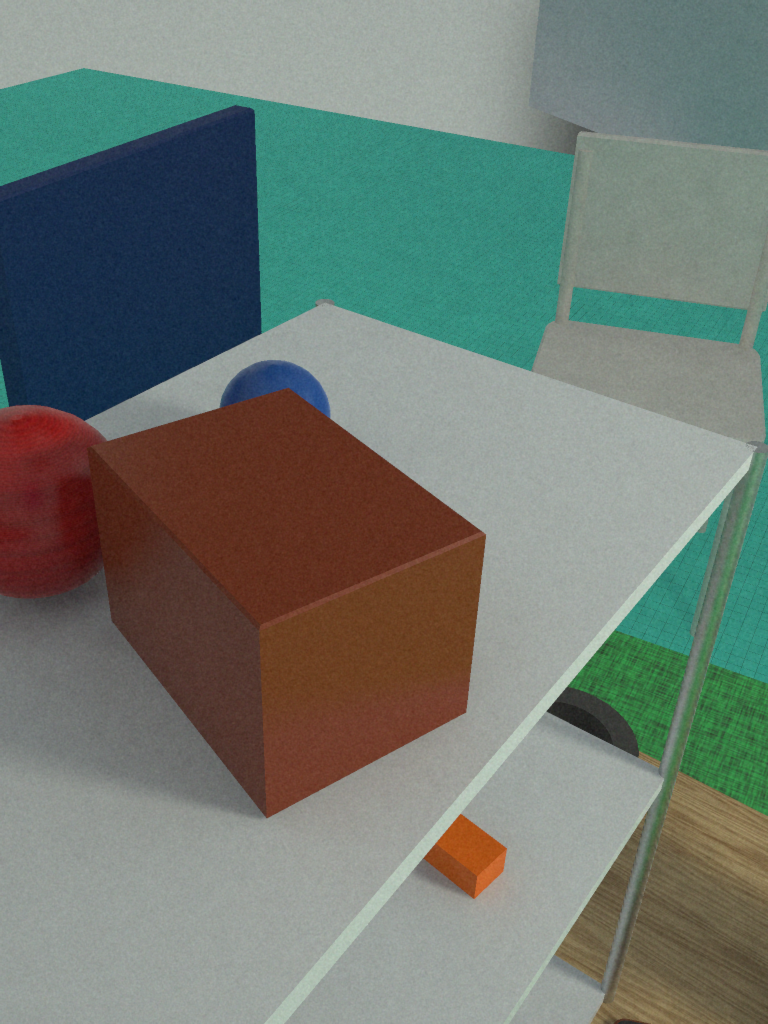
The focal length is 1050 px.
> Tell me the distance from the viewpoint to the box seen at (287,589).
230 mm
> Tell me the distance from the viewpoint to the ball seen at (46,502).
285 mm
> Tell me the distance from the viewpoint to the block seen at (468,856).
450 mm
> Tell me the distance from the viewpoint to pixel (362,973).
421 mm
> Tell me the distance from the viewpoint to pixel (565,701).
758 mm
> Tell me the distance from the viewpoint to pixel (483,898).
452 mm
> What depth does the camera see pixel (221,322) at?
1895 mm
